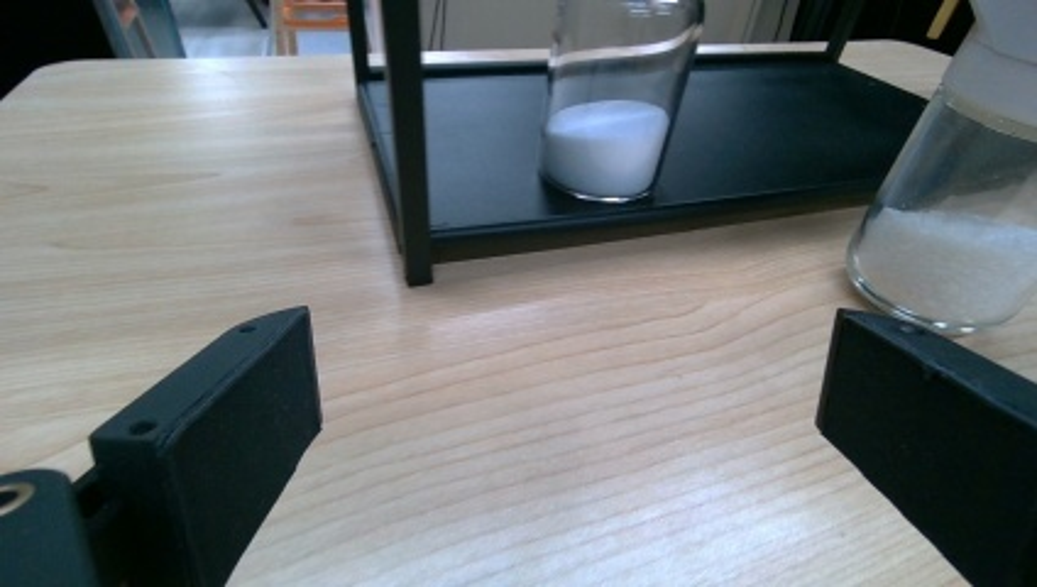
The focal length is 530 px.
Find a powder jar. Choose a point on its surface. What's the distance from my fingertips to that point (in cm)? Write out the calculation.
Where the fingertips would meet: at (563, 328), depth ≈ 11.4 cm
Powder jar: at (619, 94), depth ≈ 21.0 cm
Forward = object depth − fingertip depth = 21.0 − 11.4 = 9.6 cm
Right of the fingertips ≈ 3.1 cm
Down from the fingertips ≈ -8.6 cm
Distance = √(forward² + right² + down²) = √(9.6² + 3.1² + (-8.6)²) = 13.3 cm
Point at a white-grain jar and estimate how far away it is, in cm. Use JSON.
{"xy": [959, 209], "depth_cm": 17.2}
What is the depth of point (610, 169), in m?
0.230
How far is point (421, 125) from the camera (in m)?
0.164
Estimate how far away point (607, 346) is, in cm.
18.6
